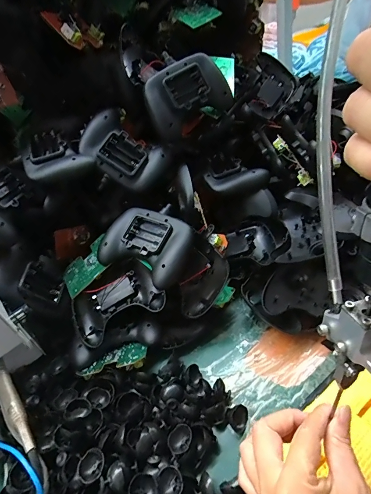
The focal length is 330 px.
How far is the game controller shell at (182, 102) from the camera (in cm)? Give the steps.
Endpoints: (150, 118), (223, 74)
Real size ≈ 11.5 cm
Size in the image = √((223 − 150)² + (118 − 74)²) = 85 px
Depth = focal length × real size / size in the image = 330 × 11.5 / 85 = 44.6 cm
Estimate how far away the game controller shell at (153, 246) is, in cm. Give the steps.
Endpoints: (108, 228), (187, 263)
Real size ≈ 10.7 cm
Size in the image = √((187 − 108)² + (263 − 228)²) = 86 px
Depth = focal length × real size / size in the image = 330 × 10.7 / 86 = 41.1 cm
